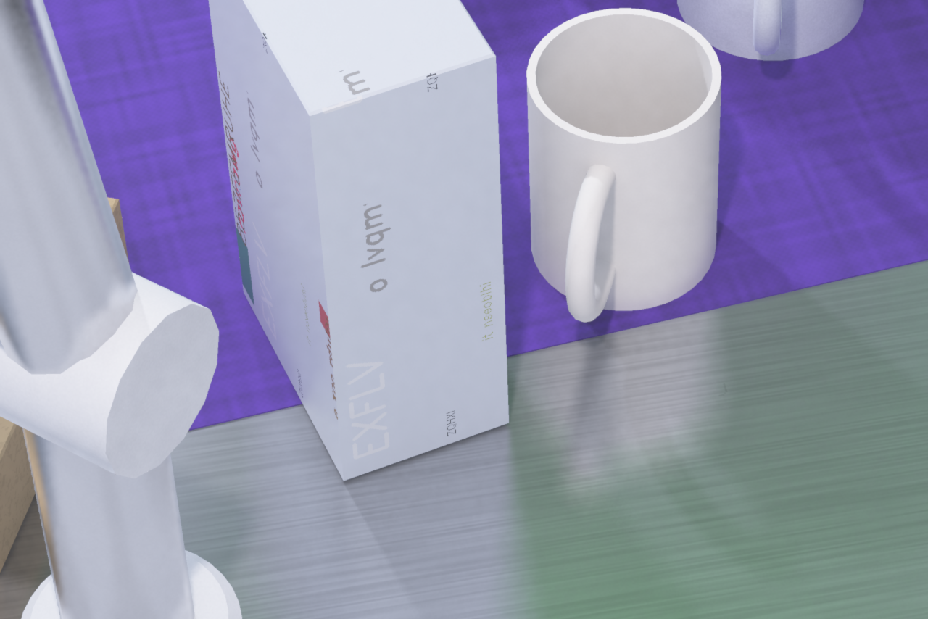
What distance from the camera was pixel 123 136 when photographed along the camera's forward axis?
4.179 ft

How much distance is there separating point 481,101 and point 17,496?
217mm

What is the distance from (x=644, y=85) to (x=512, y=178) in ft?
0.23

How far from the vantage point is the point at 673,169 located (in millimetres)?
1160

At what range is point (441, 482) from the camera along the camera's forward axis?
1.16 m

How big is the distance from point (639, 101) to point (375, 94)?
8.01 inches

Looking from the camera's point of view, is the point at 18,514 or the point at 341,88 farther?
the point at 18,514

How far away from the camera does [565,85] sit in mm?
1202

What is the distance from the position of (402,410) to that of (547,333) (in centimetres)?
8.0

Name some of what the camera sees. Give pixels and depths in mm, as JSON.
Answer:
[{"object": "mug", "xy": [623, 189], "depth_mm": 1161}]

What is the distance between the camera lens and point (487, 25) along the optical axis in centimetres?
130.8

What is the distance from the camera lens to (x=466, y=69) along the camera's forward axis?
1.04m

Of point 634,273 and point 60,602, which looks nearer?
point 60,602

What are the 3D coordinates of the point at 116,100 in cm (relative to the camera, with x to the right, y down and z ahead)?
(-13.1, -7.9, 128.7)

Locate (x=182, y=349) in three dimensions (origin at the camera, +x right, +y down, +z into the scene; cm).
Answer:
(-8.0, 1.1, 97.2)

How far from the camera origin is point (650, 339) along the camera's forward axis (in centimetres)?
119.8

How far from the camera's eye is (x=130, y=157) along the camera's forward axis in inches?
49.85

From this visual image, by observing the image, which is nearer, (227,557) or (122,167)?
(227,557)
